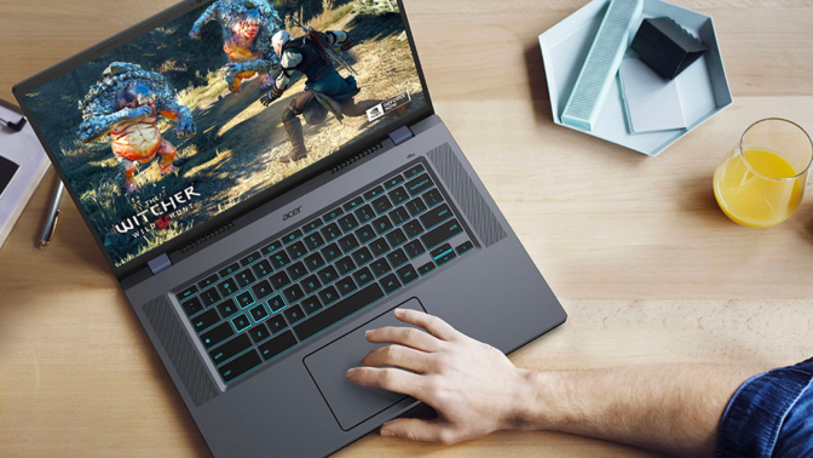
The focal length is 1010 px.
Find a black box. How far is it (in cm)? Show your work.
Pixel: (667, 46)
Opposite edges: (635, 33), (696, 59)
Apparent span = √((696 - 635)² + (59 - 33)²) = 66 px
Real span ≈ 6.8 cm
Depth = focal length · real span / apparent span = 1010 · 6.8 / 66 = 104.1 cm
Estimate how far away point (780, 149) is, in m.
0.99
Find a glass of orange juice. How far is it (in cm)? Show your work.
Pixel: (765, 173)
Opposite edges: (736, 222), (795, 124)
Apparent span = √((795 - 736)² + (222 - 124)²) = 114 px
Real span ≈ 11.2 cm
Depth = focal length · real span / apparent span = 1010 · 11.2 / 114 = 99.2 cm
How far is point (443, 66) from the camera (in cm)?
108.2
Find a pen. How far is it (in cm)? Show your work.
Pixel: (52, 217)
Opposite edges: (44, 247), (61, 181)
Apparent span = √((61 - 44)² + (247 - 181)²) = 68 px
Real span ≈ 7.0 cm
Depth = focal length · real span / apparent span = 1010 · 7.0 / 68 = 104.0 cm
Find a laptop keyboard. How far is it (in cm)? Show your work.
Pixel: (322, 273)
Opposite edges: (201, 338), (448, 205)
Apparent span = √((448 - 201)² + (338 - 205)²) = 281 px
Real span ≈ 27.2 cm
Depth = focal length · real span / apparent span = 1010 · 27.2 / 281 = 97.8 cm
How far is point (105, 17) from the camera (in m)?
1.10
